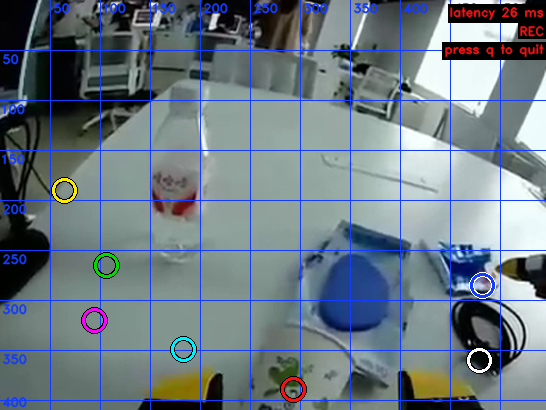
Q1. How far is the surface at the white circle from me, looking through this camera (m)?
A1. 0.235

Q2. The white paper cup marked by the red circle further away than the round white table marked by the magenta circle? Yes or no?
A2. no

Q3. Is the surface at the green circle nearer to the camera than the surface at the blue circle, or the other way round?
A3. surface at the green circle

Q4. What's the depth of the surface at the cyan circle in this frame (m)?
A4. 0.213

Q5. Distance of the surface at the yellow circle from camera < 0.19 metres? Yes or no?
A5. no

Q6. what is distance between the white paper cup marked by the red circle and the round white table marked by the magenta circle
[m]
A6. 0.184

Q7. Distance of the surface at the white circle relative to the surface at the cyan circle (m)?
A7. 0.313

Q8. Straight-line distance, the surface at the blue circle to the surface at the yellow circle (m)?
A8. 0.639

